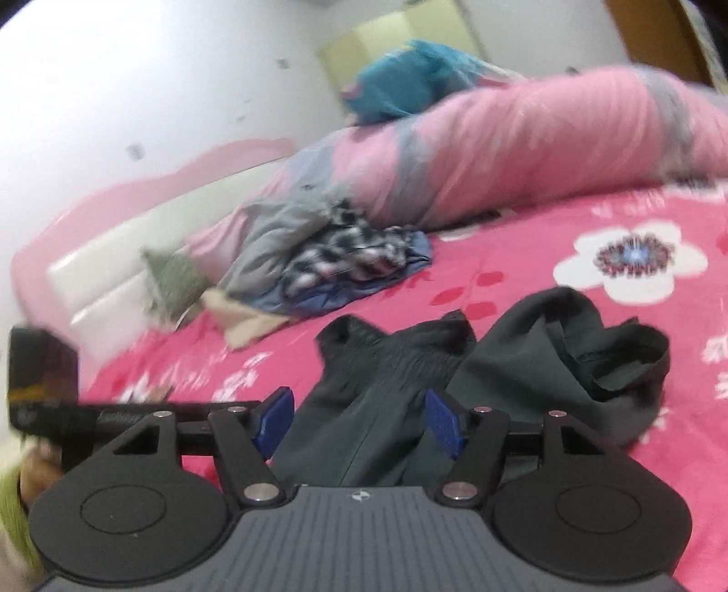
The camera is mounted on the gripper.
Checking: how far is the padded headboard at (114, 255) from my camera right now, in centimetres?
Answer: 90.5cm
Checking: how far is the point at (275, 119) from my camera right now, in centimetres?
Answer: 160.3cm
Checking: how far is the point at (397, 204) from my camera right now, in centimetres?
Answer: 70.3cm
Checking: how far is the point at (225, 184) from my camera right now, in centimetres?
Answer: 128.6cm
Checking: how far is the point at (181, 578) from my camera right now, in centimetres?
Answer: 3.2cm
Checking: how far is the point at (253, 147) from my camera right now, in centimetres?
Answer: 145.0cm
